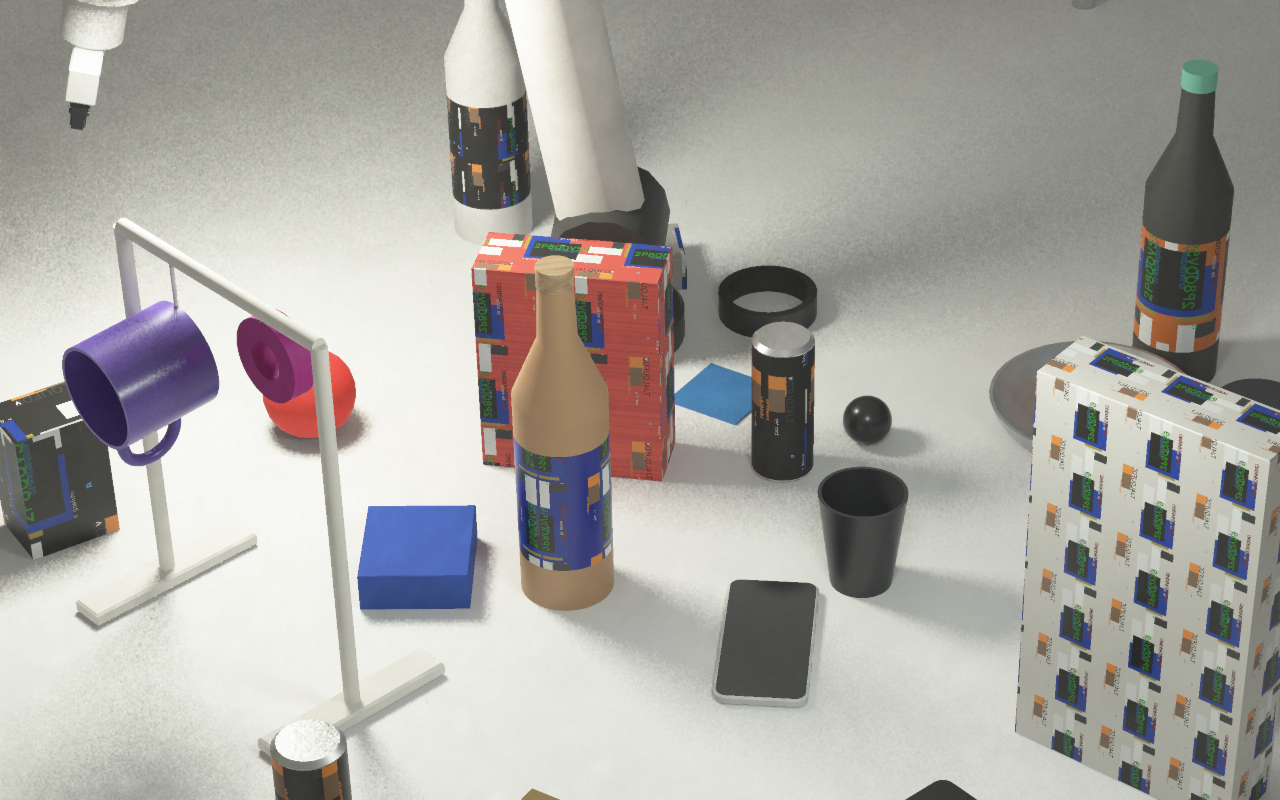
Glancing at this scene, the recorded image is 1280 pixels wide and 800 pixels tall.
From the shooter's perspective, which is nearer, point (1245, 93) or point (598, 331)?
point (598, 331)

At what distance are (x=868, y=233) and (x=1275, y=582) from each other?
2.960 ft

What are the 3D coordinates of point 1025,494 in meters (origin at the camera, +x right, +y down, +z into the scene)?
(0.326, 0.080, 2.538)

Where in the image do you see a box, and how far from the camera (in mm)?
[53,474], 2459 mm

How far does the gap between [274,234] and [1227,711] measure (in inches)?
46.50

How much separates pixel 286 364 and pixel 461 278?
68.8 centimetres

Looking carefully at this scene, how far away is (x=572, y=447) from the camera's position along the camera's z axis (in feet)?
7.64

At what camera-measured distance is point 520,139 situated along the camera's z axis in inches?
112.58

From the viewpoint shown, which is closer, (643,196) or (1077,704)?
(1077,704)

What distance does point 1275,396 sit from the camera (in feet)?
7.91

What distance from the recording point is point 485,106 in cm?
282.1

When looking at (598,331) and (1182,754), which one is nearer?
(1182,754)

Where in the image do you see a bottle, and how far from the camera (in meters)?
(1186, 236), 2.580 meters

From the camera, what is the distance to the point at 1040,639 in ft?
7.27

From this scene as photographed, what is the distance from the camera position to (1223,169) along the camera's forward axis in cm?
257.3

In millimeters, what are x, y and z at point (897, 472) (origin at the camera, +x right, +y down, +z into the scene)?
(221, 62, 2569)

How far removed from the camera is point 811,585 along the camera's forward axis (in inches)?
95.43

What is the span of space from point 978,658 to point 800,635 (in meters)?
0.14

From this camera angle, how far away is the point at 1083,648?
219.0cm
